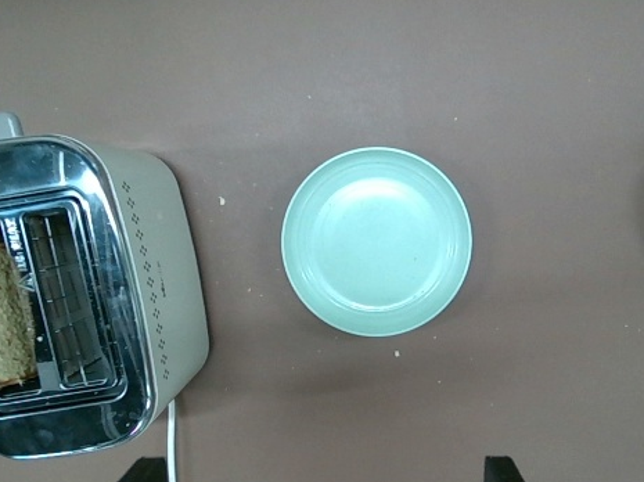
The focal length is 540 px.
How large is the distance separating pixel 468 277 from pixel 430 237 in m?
0.064

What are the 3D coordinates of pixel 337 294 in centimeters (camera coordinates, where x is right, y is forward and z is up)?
(1.7, 58.4, -5.8)

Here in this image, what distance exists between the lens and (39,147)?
411 mm

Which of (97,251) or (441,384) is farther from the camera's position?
(441,384)

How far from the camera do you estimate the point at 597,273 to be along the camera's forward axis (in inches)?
22.44

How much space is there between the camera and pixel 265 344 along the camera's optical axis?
60.2cm

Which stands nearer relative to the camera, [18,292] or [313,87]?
[18,292]

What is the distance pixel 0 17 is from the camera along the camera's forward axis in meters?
0.591

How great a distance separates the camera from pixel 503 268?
22.71 inches

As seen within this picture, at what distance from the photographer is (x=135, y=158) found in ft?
1.639

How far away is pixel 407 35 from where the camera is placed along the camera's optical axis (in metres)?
0.563

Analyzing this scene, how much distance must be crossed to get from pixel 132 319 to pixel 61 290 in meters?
0.065

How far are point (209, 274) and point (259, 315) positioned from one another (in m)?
0.070

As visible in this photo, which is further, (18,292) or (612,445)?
(612,445)

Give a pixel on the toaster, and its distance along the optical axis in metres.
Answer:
(164, 272), 0.486 metres

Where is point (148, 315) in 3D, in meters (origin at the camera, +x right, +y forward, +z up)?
(-0.138, 0.437, -0.060)

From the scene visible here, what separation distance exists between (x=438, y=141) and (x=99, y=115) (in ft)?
1.189

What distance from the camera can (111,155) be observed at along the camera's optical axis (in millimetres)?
447
